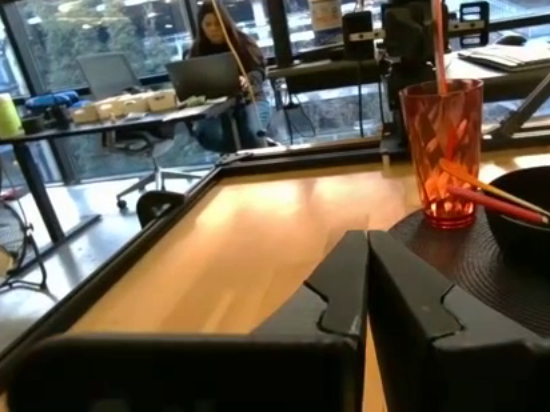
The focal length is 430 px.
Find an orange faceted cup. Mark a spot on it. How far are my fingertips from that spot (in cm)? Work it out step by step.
Where the fingertips would meet: pixel (367, 251), depth ≈ 11.0 cm
Orange faceted cup: pixel (443, 118), depth ≈ 46.0 cm
Ahead = object depth - fingertip depth = 46.0 - 11.0 = 35.0 cm
Right of the fingertips ≈ 11.4 cm
Down from the fingertips ≈ -8.1 cm
Distance = √(ahead² + right² + down²) = √(35.0² + 11.4² + (-8.1)²) = 37.7 cm
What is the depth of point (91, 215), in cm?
286.5
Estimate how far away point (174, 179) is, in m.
3.122
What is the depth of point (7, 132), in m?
2.125
